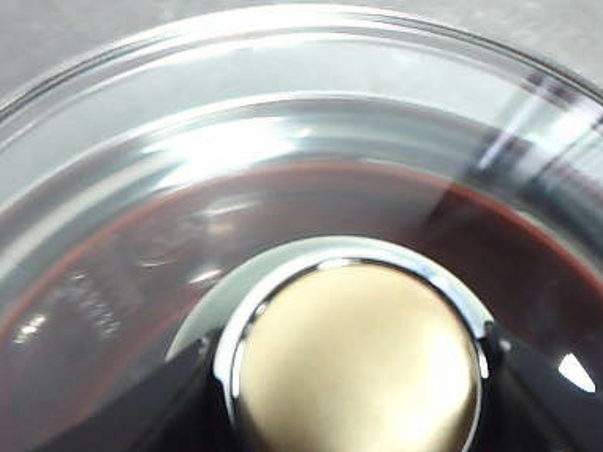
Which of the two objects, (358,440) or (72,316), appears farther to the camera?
(72,316)

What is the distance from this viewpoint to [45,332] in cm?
18.7

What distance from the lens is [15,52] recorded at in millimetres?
416

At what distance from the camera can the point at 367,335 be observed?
10.9cm

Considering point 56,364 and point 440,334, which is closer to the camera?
point 440,334

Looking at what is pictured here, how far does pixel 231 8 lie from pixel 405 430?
367mm

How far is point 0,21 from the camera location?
427mm

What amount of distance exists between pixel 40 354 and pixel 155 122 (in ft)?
0.214

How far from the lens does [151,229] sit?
0.629 ft

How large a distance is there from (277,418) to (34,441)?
0.342 feet

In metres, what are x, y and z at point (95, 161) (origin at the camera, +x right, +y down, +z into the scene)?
(-0.052, -0.016, 0.186)

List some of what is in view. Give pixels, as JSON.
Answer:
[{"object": "glass lid", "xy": [310, 124]}]

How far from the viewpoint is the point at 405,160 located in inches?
7.64

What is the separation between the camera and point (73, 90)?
183 millimetres

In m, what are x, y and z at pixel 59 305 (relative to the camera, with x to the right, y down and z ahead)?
(-0.061, 0.020, 0.188)

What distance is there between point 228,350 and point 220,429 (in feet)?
0.040

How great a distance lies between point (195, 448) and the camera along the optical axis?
10.6cm

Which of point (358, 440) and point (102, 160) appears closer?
point (358, 440)
